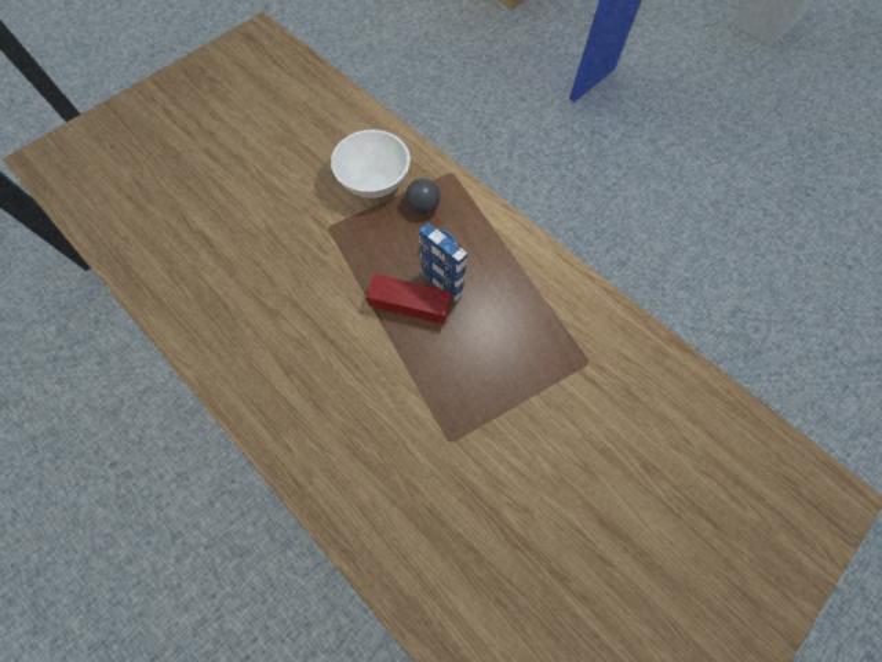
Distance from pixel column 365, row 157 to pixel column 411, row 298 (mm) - 346 mm
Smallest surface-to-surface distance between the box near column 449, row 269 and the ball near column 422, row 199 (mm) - 105 mm
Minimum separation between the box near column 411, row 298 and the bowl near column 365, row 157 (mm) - 161 mm
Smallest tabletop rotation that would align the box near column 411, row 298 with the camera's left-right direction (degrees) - 15 deg
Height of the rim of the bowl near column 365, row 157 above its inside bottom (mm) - 71 mm
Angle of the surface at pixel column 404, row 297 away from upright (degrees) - 89 deg
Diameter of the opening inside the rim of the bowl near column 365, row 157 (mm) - 143 mm
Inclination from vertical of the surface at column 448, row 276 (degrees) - 0 deg
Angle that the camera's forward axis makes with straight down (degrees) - 23 deg
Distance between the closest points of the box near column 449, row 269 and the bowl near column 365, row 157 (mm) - 152 mm
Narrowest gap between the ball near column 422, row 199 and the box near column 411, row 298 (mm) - 157 mm
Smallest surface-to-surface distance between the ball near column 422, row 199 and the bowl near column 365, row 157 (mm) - 14 mm
